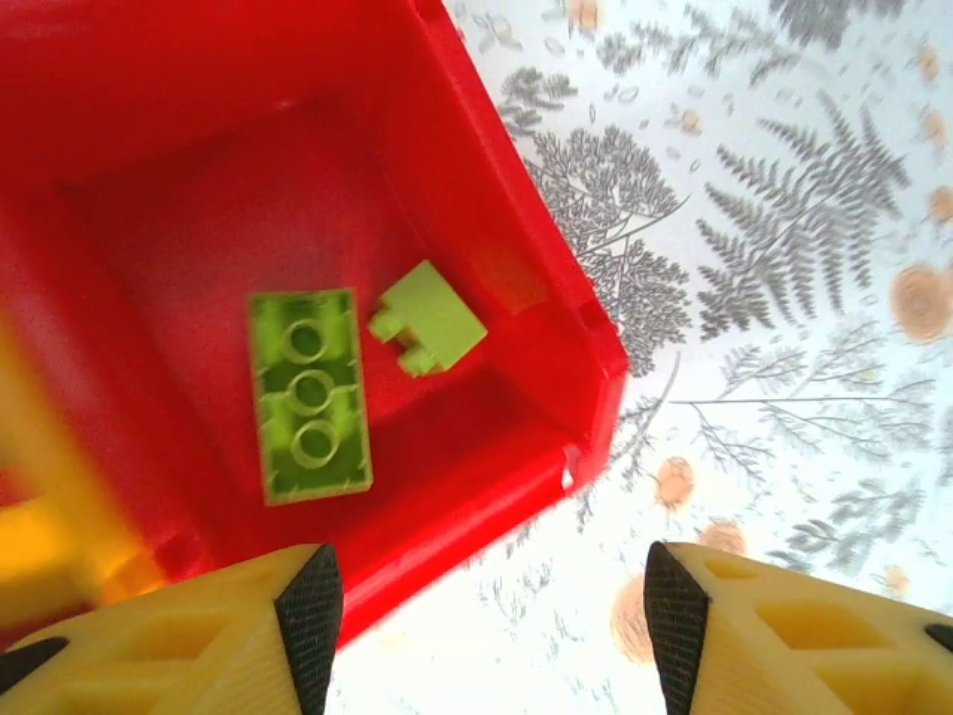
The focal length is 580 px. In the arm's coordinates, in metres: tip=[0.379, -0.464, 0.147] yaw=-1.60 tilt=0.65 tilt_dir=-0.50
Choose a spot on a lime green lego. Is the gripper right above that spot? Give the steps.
Lime green lego: at (306, 349)
Spot straight below the gripper: (381, 493)
Error right in the image: about -0.027 m
Error up in the image: about 0.048 m
Image right, in the arm's axes = (cos(yaw), sin(yaw)) = (cos(-1.60), sin(-1.60)) = (-0.029, -1.000)
Image up, in the arm's axes = (-sin(yaw), cos(yaw)) = (1.000, -0.029)
Move = error right * image right + error up * image up = -0.027 * (-0.029, -1.000) + 0.048 * (1.000, -0.029) = (0.049, 0.026) m
Goal = tip + move = (0.379, -0.464) + (0.049, 0.026) = (0.428, -0.438) m
Length of the move = sqrt(0.049^2 + 0.026^2) = 0.055 m
Lined up (within 0.02 m)? 0.055 >= 0.02, so no
